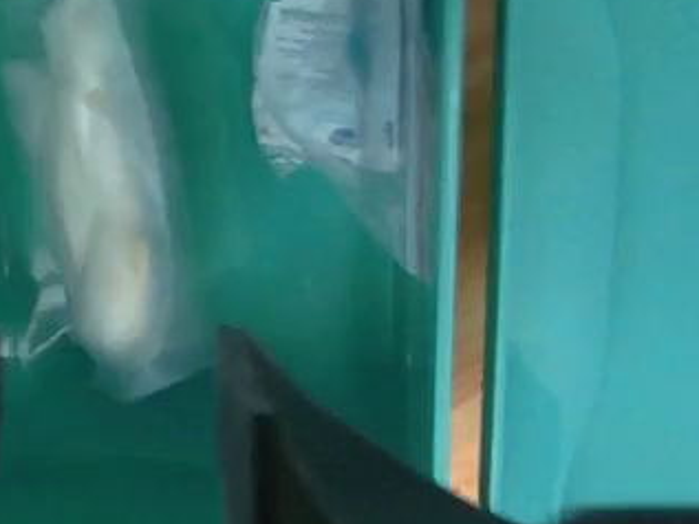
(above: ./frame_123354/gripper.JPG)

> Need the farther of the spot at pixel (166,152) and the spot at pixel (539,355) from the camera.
The spot at pixel (166,152).
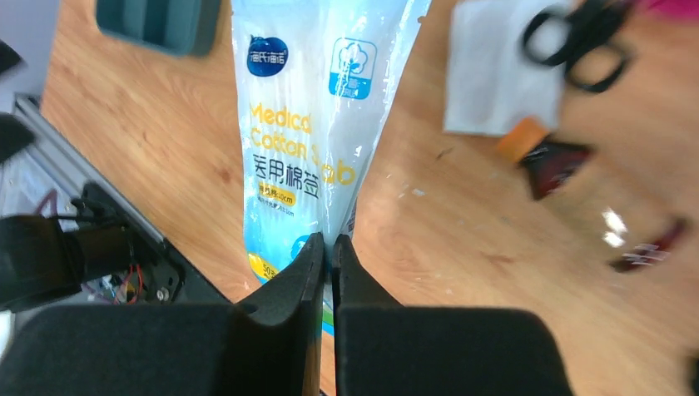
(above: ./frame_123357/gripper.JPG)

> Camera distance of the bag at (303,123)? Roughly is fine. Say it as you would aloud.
Fourteen centimetres.
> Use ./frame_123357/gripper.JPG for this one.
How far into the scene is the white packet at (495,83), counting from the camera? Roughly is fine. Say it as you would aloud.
Twenty-four centimetres.
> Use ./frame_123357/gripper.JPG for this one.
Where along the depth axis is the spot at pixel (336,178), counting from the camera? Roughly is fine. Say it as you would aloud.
Fourteen centimetres.
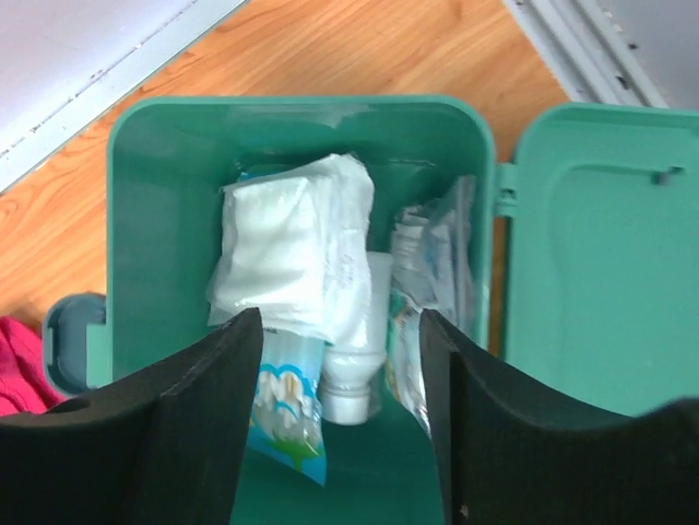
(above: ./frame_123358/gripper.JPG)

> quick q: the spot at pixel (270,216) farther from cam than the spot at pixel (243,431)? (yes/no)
Yes.
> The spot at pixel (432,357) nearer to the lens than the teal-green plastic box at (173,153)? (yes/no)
Yes.
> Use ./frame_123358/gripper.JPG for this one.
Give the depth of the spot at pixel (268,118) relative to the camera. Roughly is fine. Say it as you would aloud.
Twenty-one centimetres.
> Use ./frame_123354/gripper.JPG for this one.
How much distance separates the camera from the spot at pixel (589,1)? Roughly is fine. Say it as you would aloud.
Twenty centimetres.
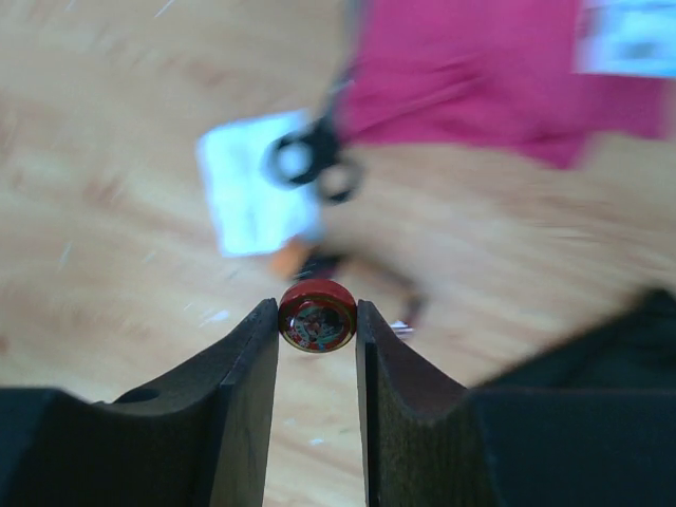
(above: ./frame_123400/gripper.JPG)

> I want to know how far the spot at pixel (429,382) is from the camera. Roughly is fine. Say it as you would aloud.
Eight centimetres.
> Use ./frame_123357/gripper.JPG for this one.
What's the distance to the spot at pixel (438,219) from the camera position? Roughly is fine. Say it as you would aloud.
Twenty-seven centimetres.
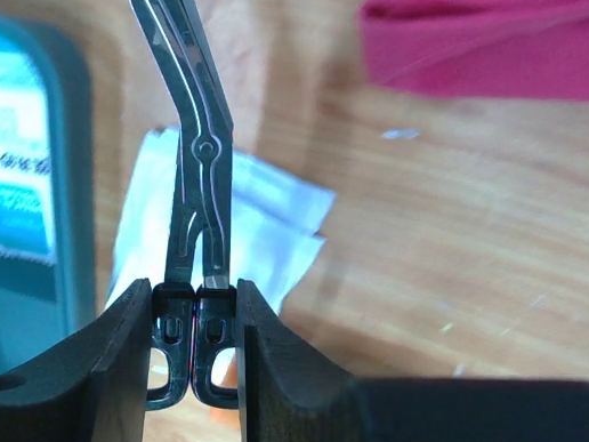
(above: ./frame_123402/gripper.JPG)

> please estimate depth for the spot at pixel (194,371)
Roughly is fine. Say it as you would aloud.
Fourteen centimetres.
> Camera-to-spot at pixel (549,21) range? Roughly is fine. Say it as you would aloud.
Eleven centimetres.
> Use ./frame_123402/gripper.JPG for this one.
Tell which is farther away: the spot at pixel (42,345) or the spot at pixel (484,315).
The spot at pixel (42,345).
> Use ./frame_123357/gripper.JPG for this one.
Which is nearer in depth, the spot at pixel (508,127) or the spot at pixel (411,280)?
The spot at pixel (508,127).
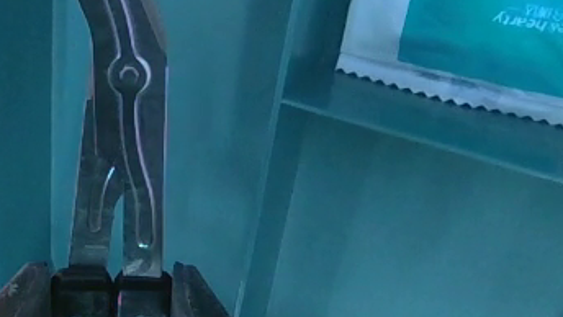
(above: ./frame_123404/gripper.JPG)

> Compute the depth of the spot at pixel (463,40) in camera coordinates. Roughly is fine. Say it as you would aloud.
Fifteen centimetres.
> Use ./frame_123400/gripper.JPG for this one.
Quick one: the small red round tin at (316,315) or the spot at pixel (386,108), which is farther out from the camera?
The spot at pixel (386,108).
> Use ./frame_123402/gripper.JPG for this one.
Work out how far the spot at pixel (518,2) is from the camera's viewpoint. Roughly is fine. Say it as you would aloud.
Eleven centimetres.
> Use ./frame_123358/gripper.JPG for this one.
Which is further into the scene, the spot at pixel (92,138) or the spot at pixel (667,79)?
The spot at pixel (92,138).
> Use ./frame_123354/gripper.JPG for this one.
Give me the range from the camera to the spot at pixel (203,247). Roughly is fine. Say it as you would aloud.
Thirty-two centimetres.
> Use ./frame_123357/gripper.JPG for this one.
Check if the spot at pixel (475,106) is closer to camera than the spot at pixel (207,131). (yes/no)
Yes.
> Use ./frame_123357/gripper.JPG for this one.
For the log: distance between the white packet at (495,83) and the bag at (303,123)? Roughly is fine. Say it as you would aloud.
Sixteen centimetres.
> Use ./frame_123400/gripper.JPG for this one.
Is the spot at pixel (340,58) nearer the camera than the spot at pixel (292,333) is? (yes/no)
No.
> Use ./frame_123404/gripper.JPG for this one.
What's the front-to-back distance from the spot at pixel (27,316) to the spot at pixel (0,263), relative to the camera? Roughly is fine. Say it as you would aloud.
Nine centimetres.
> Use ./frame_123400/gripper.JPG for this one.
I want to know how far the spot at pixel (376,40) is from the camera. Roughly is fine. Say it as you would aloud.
Twenty-six centimetres.
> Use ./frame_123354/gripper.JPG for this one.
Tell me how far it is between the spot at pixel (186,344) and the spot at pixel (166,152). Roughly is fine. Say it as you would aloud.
Seven centimetres.
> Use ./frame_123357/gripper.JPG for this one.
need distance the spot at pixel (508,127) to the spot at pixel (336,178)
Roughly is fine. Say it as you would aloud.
Sixteen centimetres.
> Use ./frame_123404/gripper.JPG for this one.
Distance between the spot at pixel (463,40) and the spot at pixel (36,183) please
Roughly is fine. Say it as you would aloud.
Twelve centimetres.
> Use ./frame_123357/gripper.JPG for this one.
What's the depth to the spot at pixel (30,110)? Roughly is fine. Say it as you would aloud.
Fifty-one centimetres.
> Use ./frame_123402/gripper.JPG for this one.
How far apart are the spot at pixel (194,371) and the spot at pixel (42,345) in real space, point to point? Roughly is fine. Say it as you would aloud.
Thirteen centimetres.
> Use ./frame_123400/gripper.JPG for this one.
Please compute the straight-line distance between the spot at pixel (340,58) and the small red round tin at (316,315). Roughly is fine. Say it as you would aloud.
Twenty-one centimetres.
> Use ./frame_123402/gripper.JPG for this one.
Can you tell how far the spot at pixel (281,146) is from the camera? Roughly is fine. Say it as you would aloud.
Seventeen centimetres.
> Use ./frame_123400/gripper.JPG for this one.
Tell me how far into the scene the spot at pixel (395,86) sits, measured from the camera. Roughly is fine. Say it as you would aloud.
Twenty-six centimetres.
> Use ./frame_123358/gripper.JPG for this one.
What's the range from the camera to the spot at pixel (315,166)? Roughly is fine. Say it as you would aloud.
Twenty-five centimetres.
